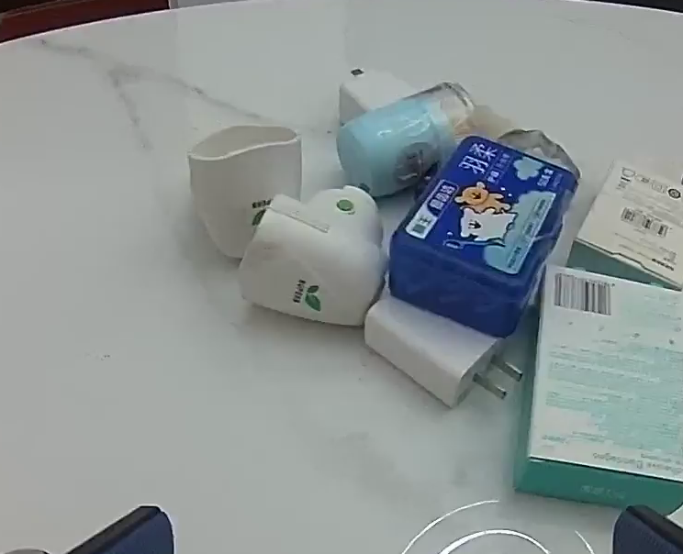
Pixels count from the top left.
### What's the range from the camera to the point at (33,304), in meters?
0.328

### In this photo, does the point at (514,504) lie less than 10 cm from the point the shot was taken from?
No

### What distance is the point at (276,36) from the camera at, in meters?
0.488

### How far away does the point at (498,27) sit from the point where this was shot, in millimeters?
499

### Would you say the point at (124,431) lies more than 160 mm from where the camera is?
Yes

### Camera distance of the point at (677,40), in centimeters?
50.3

